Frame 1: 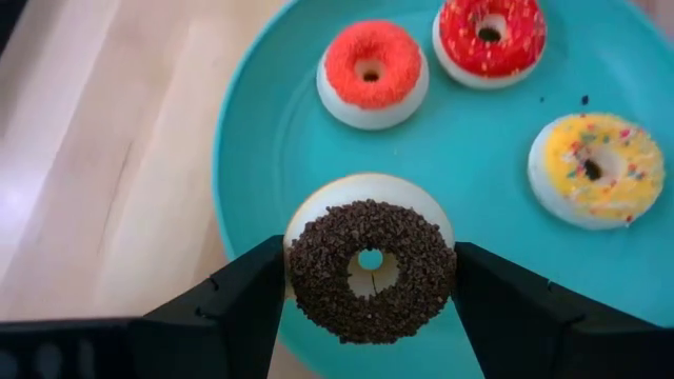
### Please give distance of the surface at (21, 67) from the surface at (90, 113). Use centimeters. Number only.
4.9

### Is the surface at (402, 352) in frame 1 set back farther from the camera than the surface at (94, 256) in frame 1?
no

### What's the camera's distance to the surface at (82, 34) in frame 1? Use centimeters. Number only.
18.2

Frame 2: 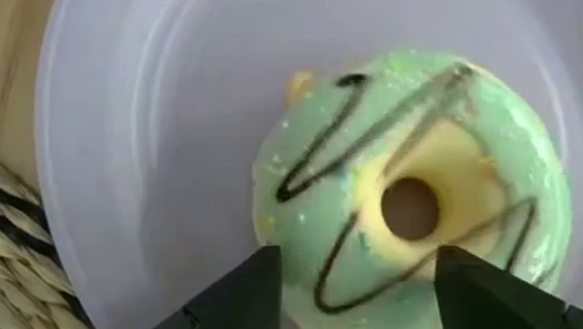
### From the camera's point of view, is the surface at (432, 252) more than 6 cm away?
yes

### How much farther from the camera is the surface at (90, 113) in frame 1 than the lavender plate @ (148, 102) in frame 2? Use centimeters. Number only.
3.6

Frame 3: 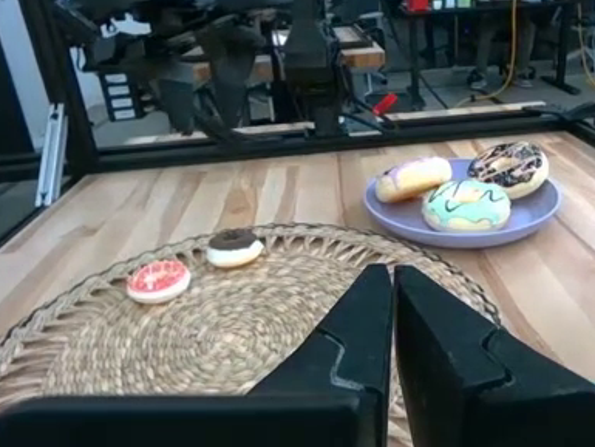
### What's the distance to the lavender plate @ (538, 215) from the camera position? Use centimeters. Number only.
45.7

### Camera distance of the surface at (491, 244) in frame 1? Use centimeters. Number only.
14.6

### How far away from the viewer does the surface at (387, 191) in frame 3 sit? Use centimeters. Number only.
51.7

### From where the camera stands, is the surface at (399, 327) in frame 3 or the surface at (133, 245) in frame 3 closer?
surface at (399, 327) in frame 3

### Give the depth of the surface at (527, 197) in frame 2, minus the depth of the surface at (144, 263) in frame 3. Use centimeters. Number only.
-37.2

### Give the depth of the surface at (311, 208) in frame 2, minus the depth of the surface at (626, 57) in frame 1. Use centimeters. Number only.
-3.7

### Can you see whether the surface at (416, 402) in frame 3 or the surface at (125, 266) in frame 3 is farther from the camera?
surface at (125, 266) in frame 3

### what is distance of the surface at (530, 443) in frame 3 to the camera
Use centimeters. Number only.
4.5

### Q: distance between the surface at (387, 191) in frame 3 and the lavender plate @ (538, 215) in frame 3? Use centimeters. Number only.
15.1

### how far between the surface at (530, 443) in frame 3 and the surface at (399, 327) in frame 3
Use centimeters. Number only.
4.7

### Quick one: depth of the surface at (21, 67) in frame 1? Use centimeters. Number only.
17.9

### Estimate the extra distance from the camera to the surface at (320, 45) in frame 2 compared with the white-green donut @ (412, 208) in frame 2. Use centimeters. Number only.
2.4

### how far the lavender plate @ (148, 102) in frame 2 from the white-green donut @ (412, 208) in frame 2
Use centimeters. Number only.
7.7

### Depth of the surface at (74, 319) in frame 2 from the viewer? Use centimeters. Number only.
12.5

